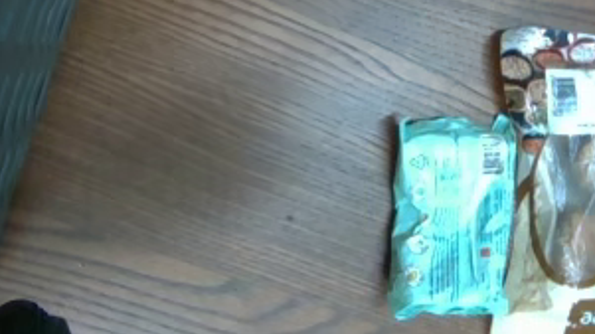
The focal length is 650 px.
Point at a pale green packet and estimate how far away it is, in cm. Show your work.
Position in the image: (457, 153)
Endpoints: (447, 313), (457, 120)
Span in pixels = √((457 - 447)² + (313 - 120)²) = 193 px
Physical span ≈ 11.4 cm
Distance = focal length × physical span / span in pixels = 650 × 11.4 / 193 = 38.4 cm
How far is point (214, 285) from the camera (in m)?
0.382
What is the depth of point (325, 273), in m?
0.395
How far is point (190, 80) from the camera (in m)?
0.373
